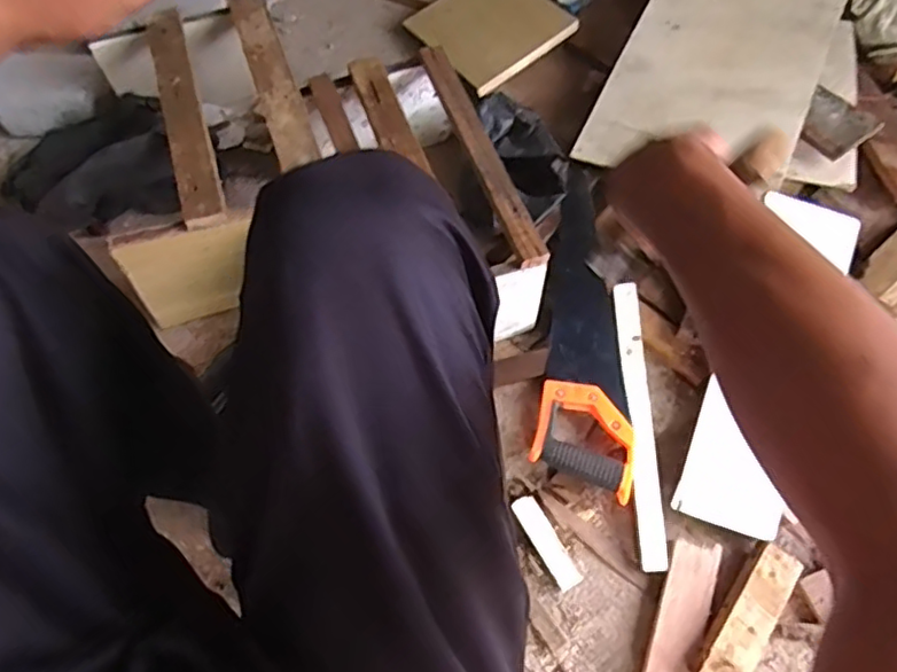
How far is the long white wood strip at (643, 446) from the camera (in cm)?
81.2
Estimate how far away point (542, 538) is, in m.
0.78
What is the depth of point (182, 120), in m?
0.83
